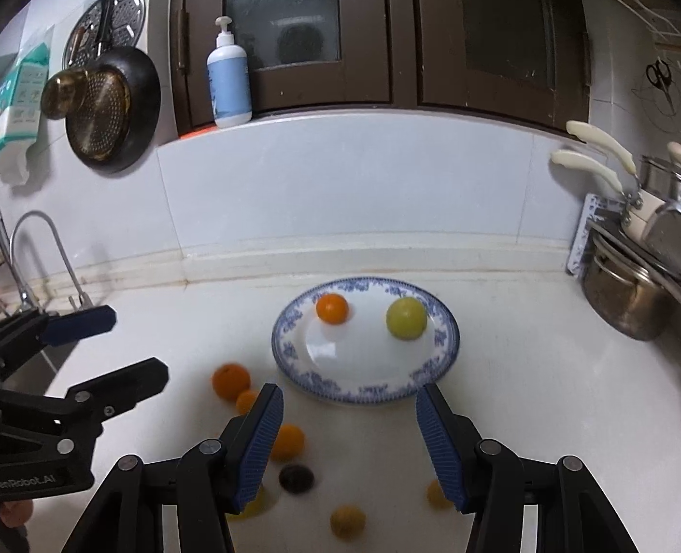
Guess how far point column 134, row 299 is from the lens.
45.6 centimetres
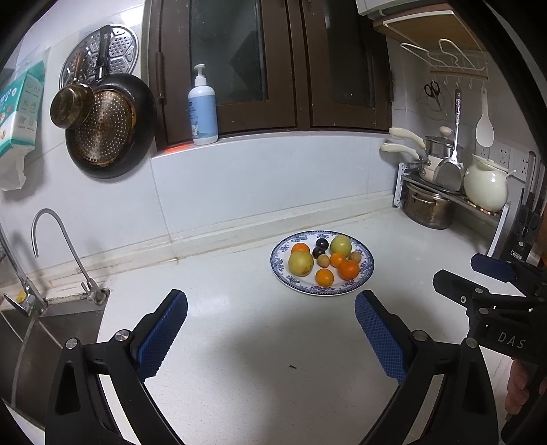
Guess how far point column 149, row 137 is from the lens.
33.1 centimetres
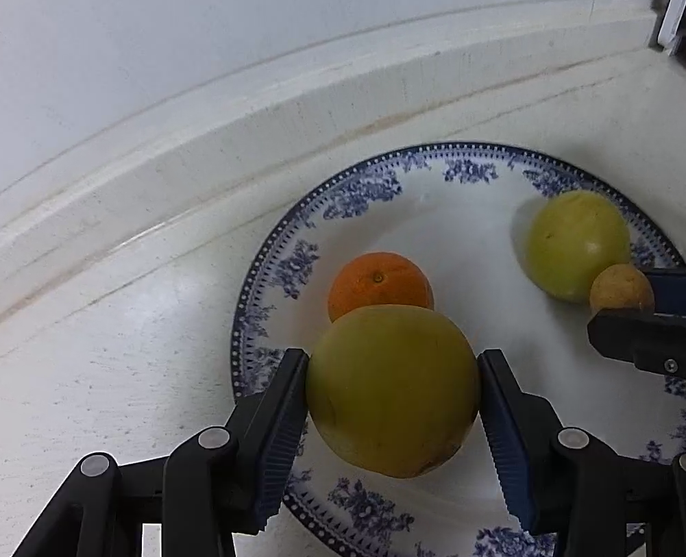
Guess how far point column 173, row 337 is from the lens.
18.3 centimetres
